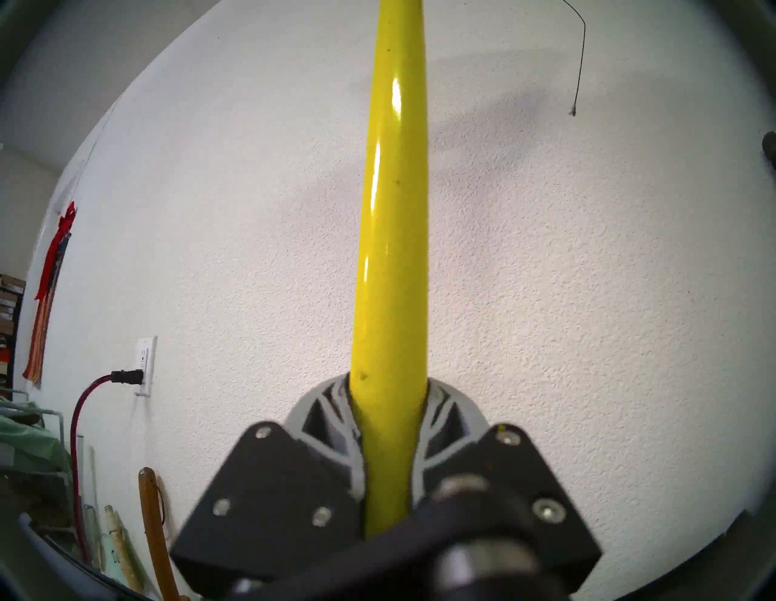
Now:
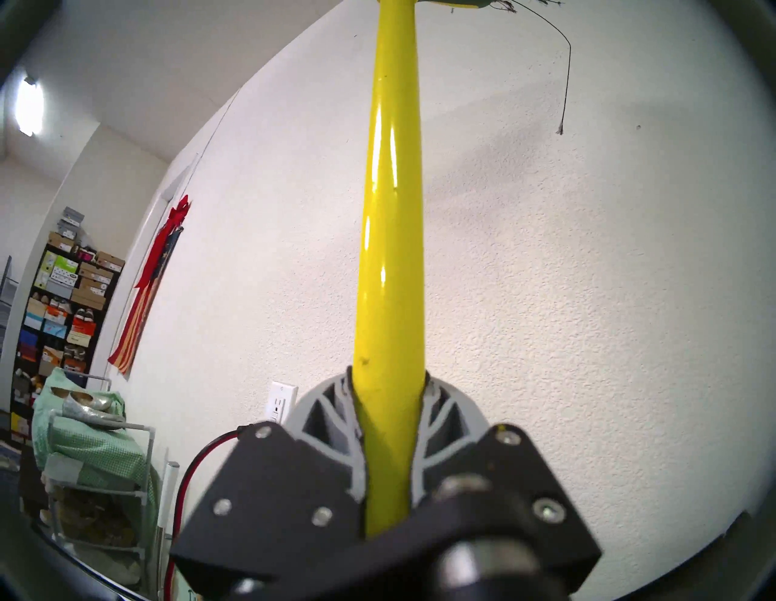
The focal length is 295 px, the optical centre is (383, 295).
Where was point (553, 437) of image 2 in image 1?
[307, 315]
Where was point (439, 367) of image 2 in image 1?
[244, 289]
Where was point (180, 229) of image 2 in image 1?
[68, 236]
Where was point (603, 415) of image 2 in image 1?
[335, 293]
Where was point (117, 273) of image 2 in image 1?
[20, 295]
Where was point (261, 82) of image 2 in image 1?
[141, 84]
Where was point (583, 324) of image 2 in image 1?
[325, 237]
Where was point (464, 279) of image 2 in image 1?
[261, 223]
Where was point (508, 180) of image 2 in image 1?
[293, 147]
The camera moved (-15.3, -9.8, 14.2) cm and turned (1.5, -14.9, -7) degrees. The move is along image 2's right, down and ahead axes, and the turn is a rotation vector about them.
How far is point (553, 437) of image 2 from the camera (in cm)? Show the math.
Match in image 1: (307, 315)
Lens distortion: too large to triangulate
Depth by eye ≈ 24.4 cm
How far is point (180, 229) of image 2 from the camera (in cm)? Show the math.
Match in image 1: (68, 236)
Lens distortion: too large to triangulate
Depth by eye ≈ 130.6 cm
